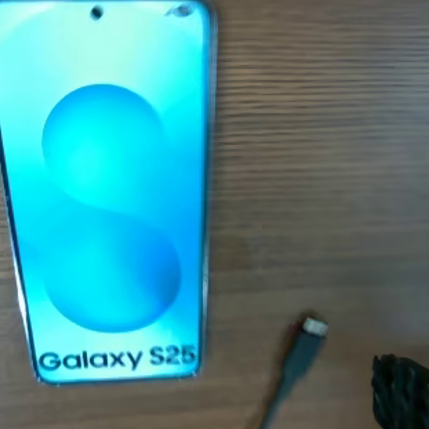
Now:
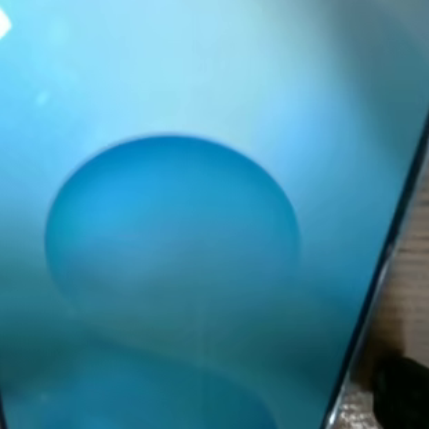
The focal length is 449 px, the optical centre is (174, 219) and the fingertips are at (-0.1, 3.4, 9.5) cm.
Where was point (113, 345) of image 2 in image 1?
[84, 211]
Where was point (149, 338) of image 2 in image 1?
[103, 205]
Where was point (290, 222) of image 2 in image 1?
[156, 120]
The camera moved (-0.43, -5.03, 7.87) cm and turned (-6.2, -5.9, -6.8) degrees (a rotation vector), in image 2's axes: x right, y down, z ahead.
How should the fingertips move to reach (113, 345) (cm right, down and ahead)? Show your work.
In image 1: (84, 211)
Lens distortion: small
Without the rotation = (84, 211) rotated by (6.2, 5.9, 6.8) degrees = (135, 155)
Disparity in y = 155 - 345 = -190 px
Pixels from centre = 155 - 219 = -64 px
Depth = (focal length × move down - pixels from centre × move ahead) / disparity = (449 × (-5.03) - (-64) × 7.87) / (-190) = (-2258.47 - (-503.68)) / (-190) = -1754.79 / (-190) = 9.2 cm
Right of the camera = (x - centre x) × depth / focal length = (113 - 174) × 9.2 / 449 = -1.2 cm
Down from the camera = (y - centre y) × depth / focal length = (345 - 219) × 9.2 / 449 = 2.6 cm
Offset = (right, down, depth) - fingertips = (-1.2, 2.6, 9.2) - (-0.1, 3.4, 9.5) = (-1.1, -0.8, -0.3) cm
Between the fingers? yes
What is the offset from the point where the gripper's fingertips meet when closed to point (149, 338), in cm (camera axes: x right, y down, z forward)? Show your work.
In image 1: (103, 205)
Lens distortion: small
Without the rotation = (103, 205) rotated by (6.2, 5.9, 6.8) degrees = (154, 151)
Disparity in y = 151 - 338 = -187 px
Pixels from centre = 151 - 219 = -68 px
Depth = (focal length × move down - pixels from centre × move ahead) / disparity = (449 × (-5.03) - (-68) × 7.87) / (-187) = (-2258.47 - (-535.16)) / (-187) = -1723.31 / (-187) = 9.2 cm
Right of the camera = (x - centre x) × depth / focal length = (149 - 174) × 9.2 / 449 = -0.5 cm
Down from the camera = (y - centre y) × depth / focal length = (338 - 219) × 9.2 / 449 = 2.4 cm
Offset = (right, down, depth) - fingertips = (-0.5, 2.4, 9.2) - (-0.1, 3.4, 9.5) = (-0.4, -1.0, -0.3) cm
Between the fingers? yes
